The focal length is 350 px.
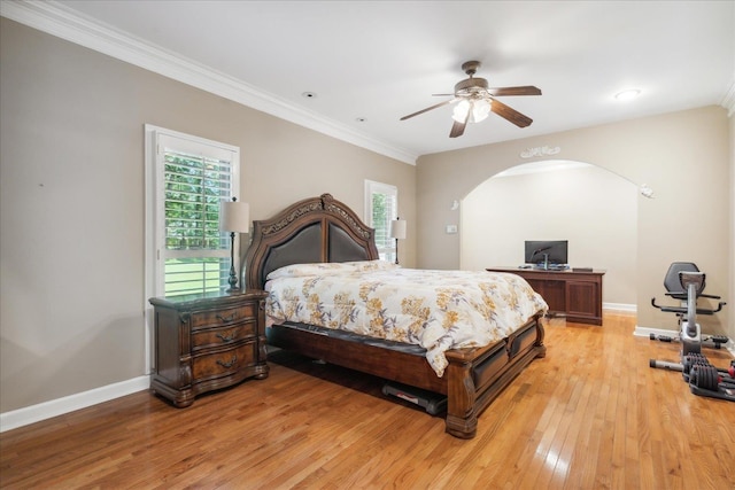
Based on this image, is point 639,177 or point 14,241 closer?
point 14,241

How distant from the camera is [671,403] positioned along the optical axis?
8.56ft

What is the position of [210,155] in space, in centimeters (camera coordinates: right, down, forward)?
(-151, -86, 334)

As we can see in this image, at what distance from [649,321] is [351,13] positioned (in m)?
5.09

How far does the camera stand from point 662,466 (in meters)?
1.88

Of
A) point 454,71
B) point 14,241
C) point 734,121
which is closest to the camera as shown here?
point 14,241

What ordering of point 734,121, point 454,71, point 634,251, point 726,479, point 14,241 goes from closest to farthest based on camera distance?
1. point 726,479
2. point 14,241
3. point 454,71
4. point 734,121
5. point 634,251

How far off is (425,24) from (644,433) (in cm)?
317

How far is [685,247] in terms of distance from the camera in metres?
4.34

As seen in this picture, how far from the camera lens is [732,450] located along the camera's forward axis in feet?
6.61

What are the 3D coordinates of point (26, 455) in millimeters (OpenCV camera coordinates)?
(-1954, 1206, 1994)

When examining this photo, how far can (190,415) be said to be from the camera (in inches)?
96.4

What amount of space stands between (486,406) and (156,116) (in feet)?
11.7

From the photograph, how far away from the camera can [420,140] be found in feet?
18.4

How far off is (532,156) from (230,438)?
533 centimetres

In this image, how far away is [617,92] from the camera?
3.81 meters

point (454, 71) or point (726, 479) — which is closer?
point (726, 479)

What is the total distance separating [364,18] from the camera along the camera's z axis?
8.38 feet

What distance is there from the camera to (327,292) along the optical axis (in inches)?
120

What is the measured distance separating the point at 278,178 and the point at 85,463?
117 inches

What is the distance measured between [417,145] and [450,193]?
105cm

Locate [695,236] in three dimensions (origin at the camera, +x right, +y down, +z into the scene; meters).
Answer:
(4.04, -0.10, 4.28)

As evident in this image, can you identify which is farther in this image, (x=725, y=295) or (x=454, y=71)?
(x=725, y=295)
